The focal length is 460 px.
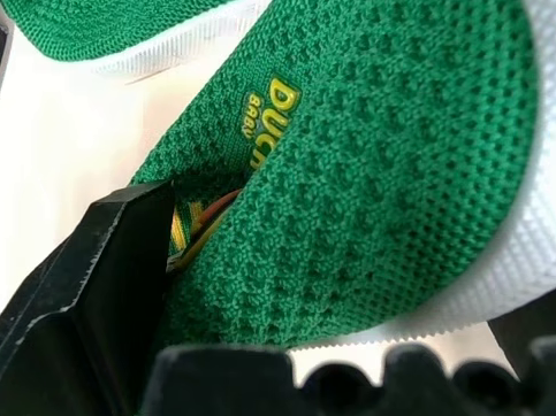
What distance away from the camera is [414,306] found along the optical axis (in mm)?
64

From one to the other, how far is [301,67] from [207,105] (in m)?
0.026

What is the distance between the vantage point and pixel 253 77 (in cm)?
9.0

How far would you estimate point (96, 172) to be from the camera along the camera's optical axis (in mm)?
201

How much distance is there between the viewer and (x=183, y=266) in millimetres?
85

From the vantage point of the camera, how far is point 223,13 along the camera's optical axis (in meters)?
0.140

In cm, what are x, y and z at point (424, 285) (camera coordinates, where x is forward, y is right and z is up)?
(6.1, 2.0, -1.0)

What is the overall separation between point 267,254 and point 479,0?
1.67 inches

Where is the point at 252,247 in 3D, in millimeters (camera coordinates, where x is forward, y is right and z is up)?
(64, -3, -5)

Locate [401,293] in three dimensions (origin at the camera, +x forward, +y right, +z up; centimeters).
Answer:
(6.3, 1.7, -1.2)

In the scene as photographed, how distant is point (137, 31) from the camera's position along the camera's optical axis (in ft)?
0.496

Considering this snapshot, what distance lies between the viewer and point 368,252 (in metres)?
0.061

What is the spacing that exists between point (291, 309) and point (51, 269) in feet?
0.109

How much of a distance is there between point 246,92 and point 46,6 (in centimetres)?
10.5

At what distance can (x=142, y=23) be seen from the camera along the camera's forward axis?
15.0cm

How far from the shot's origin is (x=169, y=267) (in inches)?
3.52

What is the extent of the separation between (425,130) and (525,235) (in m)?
0.018

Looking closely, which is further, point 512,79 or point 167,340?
point 167,340

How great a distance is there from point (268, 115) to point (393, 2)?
0.036 m
